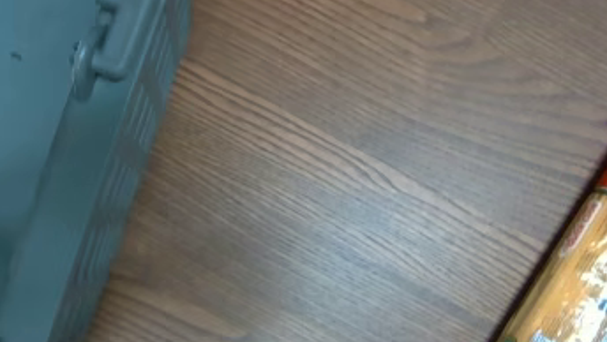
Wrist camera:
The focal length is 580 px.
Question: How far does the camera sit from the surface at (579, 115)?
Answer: 46.4cm.

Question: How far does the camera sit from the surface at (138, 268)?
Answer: 41.9cm.

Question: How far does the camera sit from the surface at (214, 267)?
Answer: 42.4cm.

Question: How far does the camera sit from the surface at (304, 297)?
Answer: 42.8cm.

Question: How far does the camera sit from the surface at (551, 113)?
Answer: 46.2cm.

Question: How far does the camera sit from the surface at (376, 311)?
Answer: 43.2cm.

